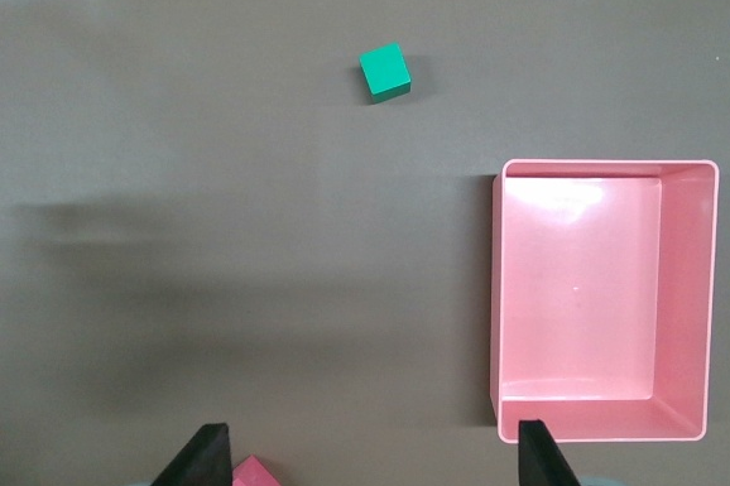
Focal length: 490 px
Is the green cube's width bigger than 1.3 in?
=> Yes
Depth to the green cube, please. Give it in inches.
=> Approx. 22.7 in
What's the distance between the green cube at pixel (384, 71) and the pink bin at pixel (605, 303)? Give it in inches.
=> Approx. 16.2 in
